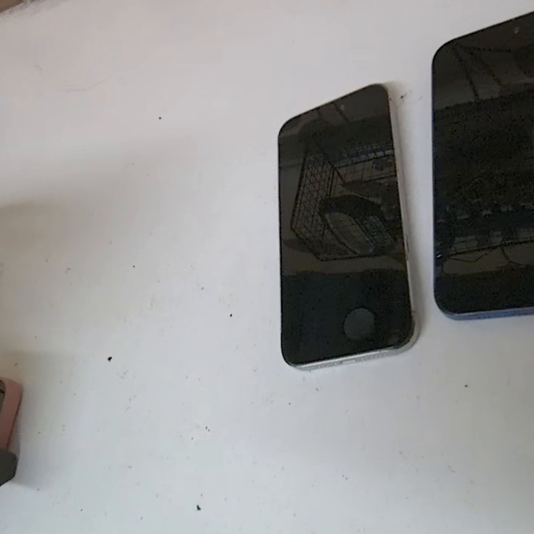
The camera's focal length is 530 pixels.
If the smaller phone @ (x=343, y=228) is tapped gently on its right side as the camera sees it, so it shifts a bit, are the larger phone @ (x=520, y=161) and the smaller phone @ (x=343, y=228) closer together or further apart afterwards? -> further apart
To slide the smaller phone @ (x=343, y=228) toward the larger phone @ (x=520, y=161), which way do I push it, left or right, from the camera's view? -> right
